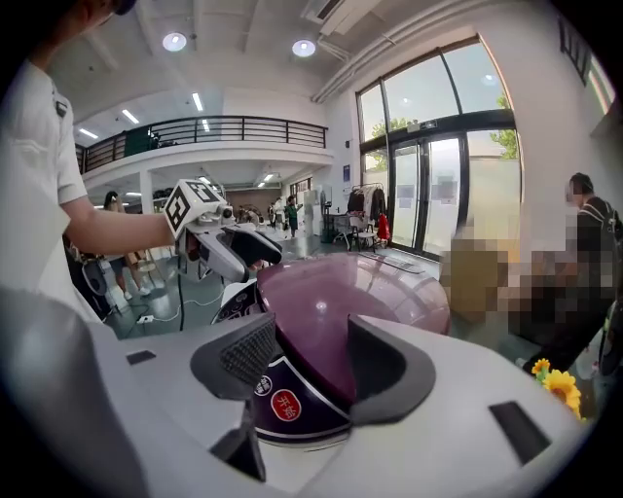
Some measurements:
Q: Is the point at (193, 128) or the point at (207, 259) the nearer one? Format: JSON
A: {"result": "point at (207, 259)"}
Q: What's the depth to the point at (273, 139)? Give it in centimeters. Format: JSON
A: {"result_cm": 369}
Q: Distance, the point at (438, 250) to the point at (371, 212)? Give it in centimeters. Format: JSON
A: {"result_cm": 161}
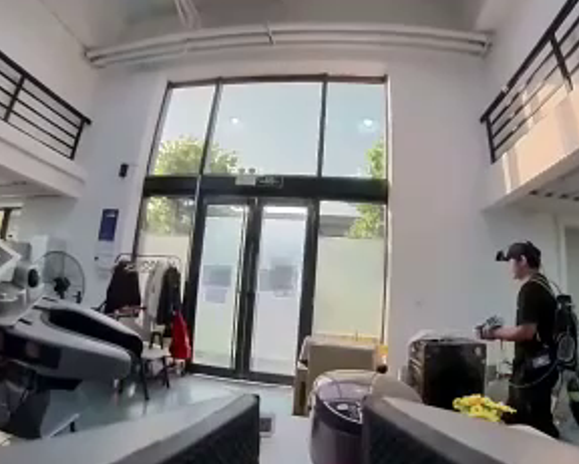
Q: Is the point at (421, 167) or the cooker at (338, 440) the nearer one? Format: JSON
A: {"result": "cooker at (338, 440)"}
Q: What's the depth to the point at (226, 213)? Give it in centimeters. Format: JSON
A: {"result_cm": 415}
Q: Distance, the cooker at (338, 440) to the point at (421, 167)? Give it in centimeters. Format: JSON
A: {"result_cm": 370}
